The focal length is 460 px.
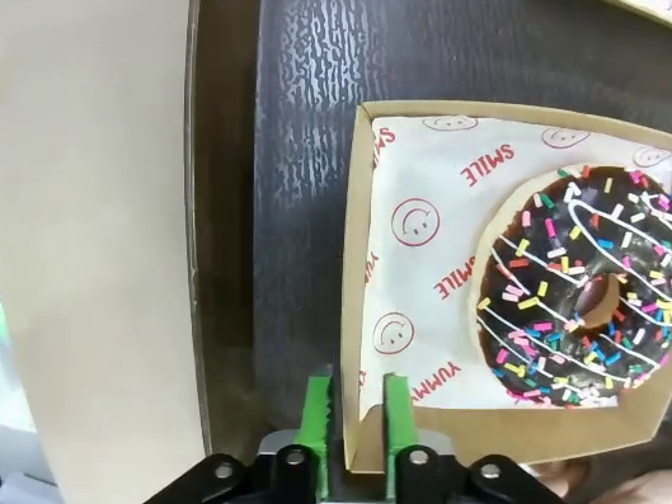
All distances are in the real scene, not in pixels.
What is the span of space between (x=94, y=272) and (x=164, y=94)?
7.04 inches

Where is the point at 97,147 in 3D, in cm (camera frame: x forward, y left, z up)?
(36.4, 21.0, 9.4)

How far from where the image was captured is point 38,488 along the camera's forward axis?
1566 mm

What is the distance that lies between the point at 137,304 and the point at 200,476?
13.94 inches

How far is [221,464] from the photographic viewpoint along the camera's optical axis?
0.313 ft

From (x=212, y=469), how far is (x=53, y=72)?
398 millimetres

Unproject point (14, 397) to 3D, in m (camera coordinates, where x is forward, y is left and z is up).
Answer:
(0.588, 0.518, -0.227)

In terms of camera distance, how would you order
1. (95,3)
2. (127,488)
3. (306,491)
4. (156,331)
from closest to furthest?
(306,491)
(95,3)
(156,331)
(127,488)

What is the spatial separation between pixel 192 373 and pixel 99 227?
168 millimetres

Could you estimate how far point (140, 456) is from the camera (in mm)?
466

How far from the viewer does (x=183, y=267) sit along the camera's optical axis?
1.306ft

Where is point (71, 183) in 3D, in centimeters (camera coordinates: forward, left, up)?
(37.3, 24.1, 6.6)

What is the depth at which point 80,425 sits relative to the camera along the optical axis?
1.486 ft

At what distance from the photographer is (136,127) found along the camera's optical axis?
0.361 meters

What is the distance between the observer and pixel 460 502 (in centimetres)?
8.6

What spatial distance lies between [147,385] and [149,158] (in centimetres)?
23.0

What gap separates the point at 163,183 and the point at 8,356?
0.459 m

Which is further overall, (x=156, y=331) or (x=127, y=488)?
(x=127, y=488)

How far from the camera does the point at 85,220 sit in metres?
0.383

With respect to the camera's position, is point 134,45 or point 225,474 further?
point 134,45

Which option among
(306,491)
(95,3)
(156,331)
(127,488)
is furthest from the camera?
(127,488)

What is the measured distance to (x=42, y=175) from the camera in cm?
36.9
